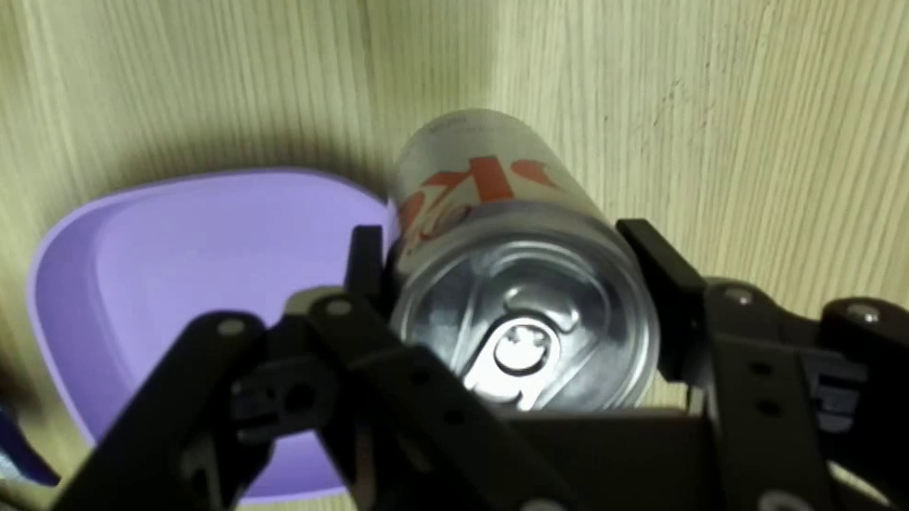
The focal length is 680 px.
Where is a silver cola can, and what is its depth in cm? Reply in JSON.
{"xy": [508, 231], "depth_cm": 13.4}
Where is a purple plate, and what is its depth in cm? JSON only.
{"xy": [220, 270], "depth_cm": 33.0}
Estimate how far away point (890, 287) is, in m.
0.330
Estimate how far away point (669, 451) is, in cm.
8.7
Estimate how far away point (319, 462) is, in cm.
36.6
